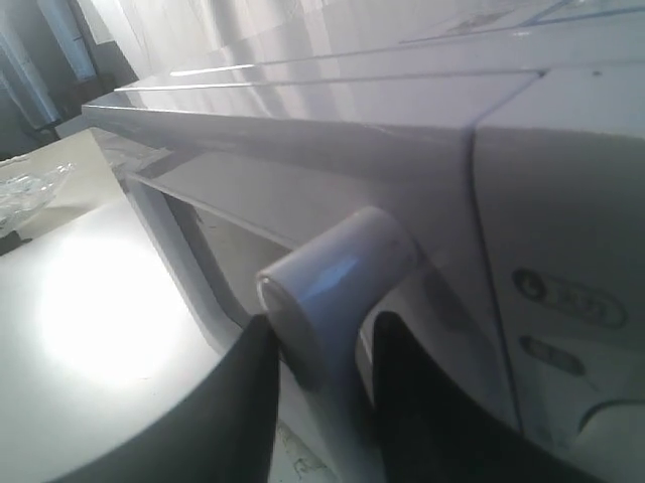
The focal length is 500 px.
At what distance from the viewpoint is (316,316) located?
9.2cm

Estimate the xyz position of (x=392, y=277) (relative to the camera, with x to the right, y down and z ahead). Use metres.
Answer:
(0.015, 0.011, 0.102)

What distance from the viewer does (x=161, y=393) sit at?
457mm

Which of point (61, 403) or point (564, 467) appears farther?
point (61, 403)

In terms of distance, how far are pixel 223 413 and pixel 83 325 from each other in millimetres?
604

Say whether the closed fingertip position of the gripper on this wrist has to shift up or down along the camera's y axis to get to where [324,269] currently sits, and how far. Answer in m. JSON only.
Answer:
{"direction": "up", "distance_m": 0.025}

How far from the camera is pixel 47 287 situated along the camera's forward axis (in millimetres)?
740

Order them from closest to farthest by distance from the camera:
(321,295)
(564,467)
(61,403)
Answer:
(564,467) → (321,295) → (61,403)

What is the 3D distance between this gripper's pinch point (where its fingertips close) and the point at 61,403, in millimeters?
469

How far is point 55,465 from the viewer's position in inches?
16.37

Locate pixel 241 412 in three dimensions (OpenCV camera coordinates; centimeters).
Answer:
(-1.2, 2.9, 7.7)

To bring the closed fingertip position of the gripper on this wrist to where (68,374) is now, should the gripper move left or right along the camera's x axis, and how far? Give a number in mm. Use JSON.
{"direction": "left", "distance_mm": 267}

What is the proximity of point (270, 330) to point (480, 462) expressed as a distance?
5.2 cm

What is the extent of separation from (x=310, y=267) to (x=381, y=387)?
0.03m

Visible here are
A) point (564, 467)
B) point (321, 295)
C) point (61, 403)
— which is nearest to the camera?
point (564, 467)

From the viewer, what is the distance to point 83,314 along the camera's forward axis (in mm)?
629

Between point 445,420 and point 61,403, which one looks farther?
point 61,403

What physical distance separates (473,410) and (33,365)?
609mm

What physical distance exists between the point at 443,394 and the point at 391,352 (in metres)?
0.02

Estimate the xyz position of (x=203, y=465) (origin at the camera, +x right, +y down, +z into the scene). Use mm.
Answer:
(-14, 29, 61)

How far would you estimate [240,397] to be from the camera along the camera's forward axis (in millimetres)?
80

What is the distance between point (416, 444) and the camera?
0.08 meters

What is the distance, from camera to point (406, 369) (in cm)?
9.1

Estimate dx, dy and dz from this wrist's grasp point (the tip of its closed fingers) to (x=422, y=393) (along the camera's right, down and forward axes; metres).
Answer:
(0.015, -0.006, -0.038)

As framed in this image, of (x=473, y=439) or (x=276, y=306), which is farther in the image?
(x=276, y=306)

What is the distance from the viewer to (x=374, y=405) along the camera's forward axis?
111mm
